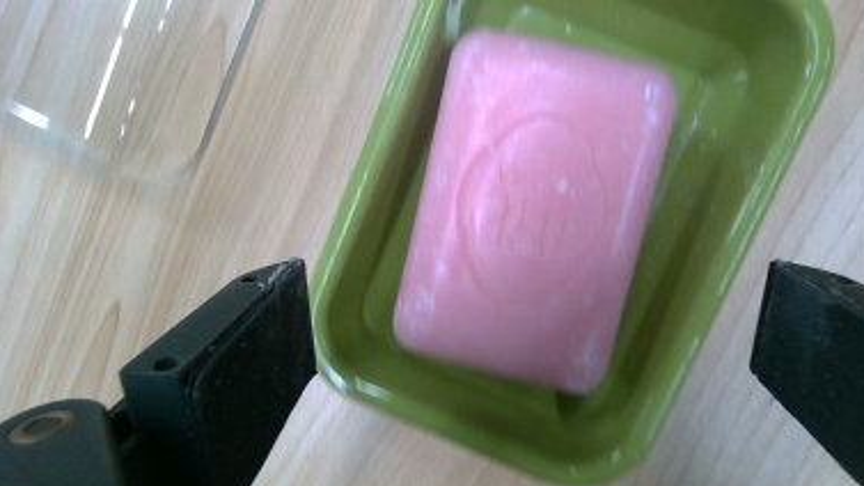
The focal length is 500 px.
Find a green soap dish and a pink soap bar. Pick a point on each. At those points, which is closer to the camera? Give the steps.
Green soap dish: at (743, 51), depth ≈ 12.5 cm
Pink soap bar: at (558, 113), depth ≈ 10.3 cm
Comparison: 10.3 < 12.5
Answer: pink soap bar
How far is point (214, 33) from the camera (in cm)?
15.2
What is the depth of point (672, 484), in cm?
15.6
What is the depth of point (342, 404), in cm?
16.1
